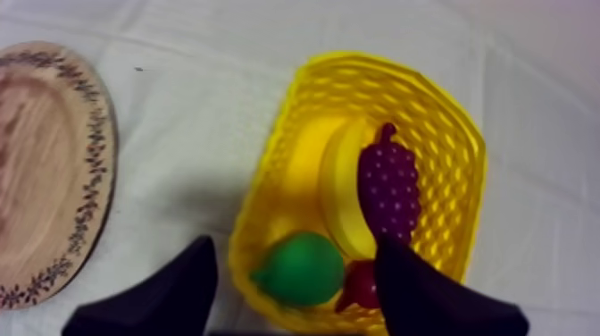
The camera sees the yellow basket seen at (393,71) at a depth of 27.2 centimeters.
The scene depth at the small red fruit seen at (362,285) is 28.1 centimeters.
Looking at pixel (287,33) and pixel (136,154), the camera sits closer to pixel (136,154).
The segment joining the banana seen at (344,180) and the small red fruit seen at (362,285) has a length of 9.5 centimeters.
